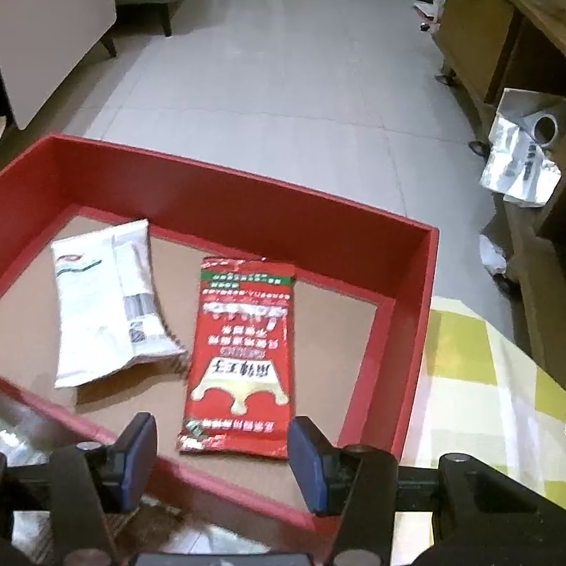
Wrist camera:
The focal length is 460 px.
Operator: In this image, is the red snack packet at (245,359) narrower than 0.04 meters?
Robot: no
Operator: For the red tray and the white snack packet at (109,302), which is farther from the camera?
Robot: the white snack packet
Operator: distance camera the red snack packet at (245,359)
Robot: 0.258 meters
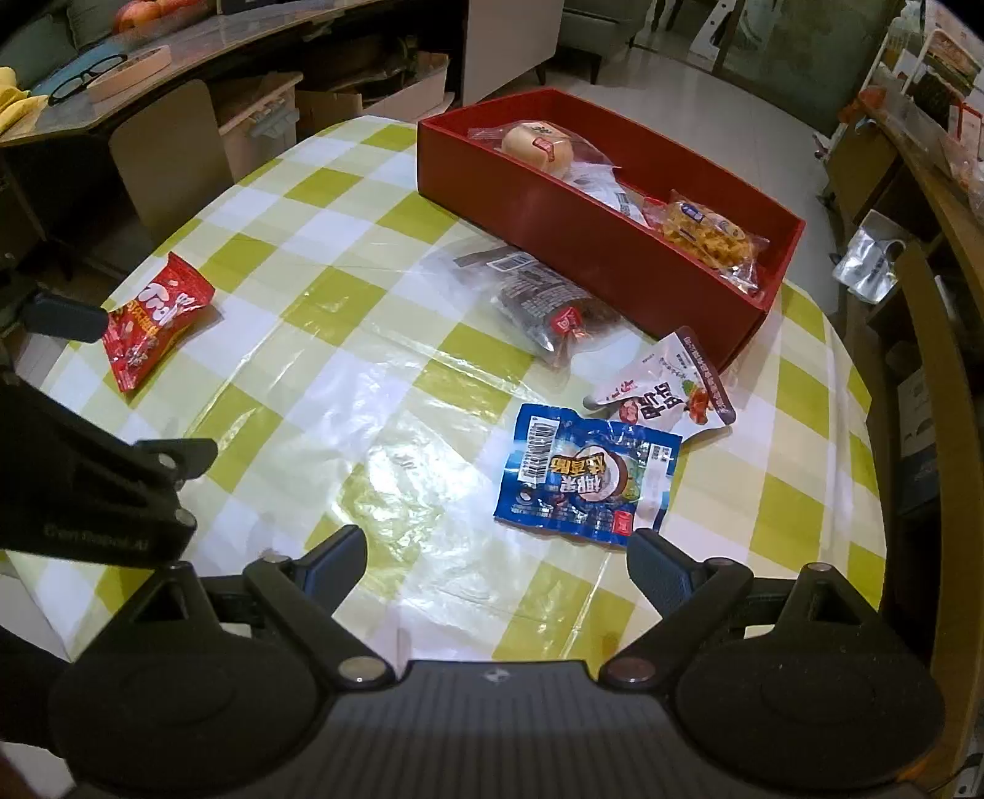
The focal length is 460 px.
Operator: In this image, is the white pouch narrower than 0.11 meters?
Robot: yes
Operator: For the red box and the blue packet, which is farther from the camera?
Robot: the red box
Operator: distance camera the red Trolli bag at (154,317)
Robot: 0.255 meters
